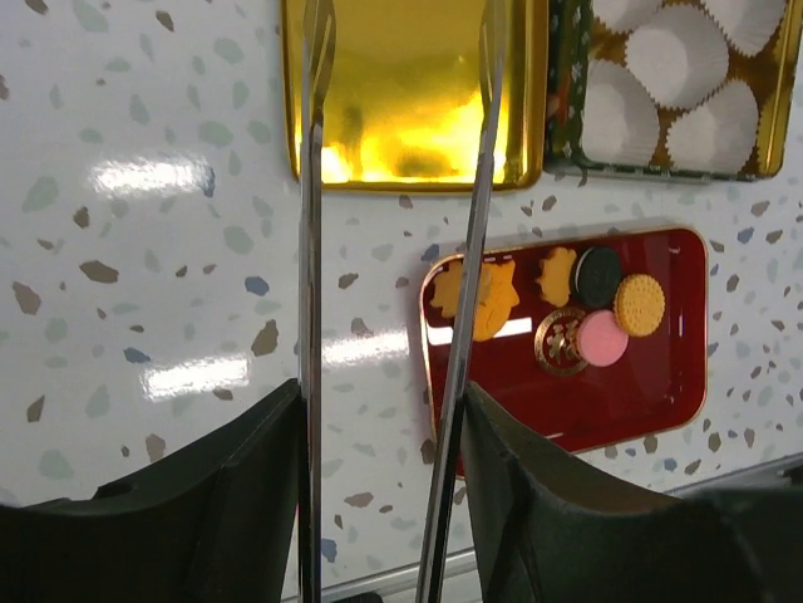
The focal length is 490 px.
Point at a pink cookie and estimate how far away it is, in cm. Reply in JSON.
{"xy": [600, 338], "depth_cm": 38.1}
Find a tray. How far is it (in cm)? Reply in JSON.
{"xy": [590, 407], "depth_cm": 39.9}
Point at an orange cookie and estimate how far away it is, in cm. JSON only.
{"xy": [556, 269], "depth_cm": 34.9}
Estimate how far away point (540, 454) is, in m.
0.088
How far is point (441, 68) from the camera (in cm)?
32.8
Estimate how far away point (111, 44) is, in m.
0.279
